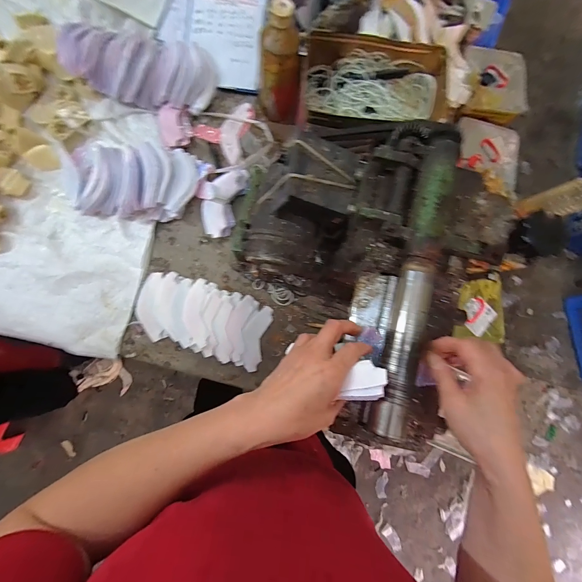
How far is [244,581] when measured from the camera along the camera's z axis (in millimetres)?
161

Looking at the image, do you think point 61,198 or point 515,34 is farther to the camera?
point 515,34

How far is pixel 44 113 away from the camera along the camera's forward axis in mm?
524

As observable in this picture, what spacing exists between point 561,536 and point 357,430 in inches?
71.38

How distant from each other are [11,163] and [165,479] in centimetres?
62.3

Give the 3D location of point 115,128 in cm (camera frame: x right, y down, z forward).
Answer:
(-32.6, -30.2, 54.2)

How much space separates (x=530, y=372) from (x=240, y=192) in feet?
4.931

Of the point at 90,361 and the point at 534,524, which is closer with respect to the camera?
the point at 534,524

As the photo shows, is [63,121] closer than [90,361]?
Yes

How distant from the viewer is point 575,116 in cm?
143.1

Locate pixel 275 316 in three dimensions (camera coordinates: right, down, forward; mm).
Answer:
(-28, 46, 536)

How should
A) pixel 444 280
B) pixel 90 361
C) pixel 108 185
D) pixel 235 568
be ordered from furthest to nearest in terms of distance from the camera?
pixel 90 361
pixel 108 185
pixel 444 280
pixel 235 568

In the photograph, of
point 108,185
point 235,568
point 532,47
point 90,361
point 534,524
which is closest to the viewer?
point 235,568

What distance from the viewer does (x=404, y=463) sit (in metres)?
1.241

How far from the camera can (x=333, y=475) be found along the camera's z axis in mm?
321

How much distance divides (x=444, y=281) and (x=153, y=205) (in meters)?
0.464

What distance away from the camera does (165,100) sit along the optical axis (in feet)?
1.746

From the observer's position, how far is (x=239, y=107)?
1.857ft

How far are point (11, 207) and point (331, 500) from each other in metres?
0.682

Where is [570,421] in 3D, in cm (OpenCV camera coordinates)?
(128.2, 59.7, 133.7)

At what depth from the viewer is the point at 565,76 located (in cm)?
134.8

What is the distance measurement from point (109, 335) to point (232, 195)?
0.323 m

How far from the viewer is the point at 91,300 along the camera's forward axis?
0.502 meters
